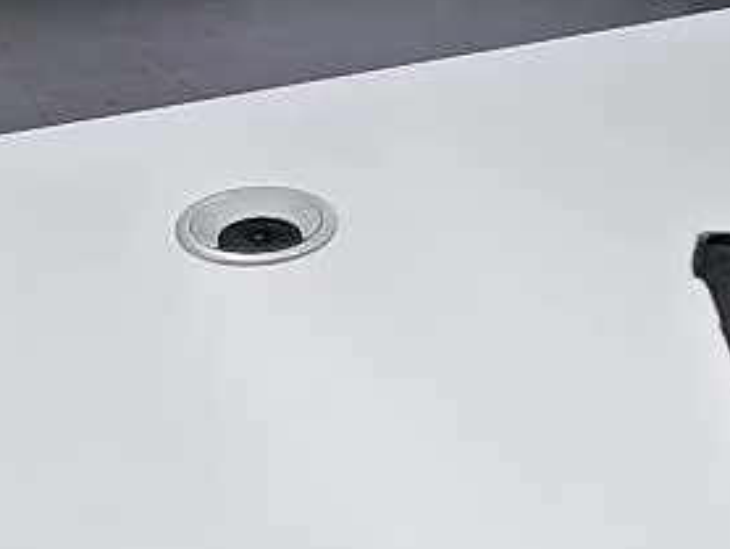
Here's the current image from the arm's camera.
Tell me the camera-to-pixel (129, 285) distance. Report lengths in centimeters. approximately 28.5cm
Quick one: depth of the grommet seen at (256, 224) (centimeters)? approximately 32.2cm
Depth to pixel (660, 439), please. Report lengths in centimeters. approximately 21.0cm
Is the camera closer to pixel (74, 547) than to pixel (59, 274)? yes
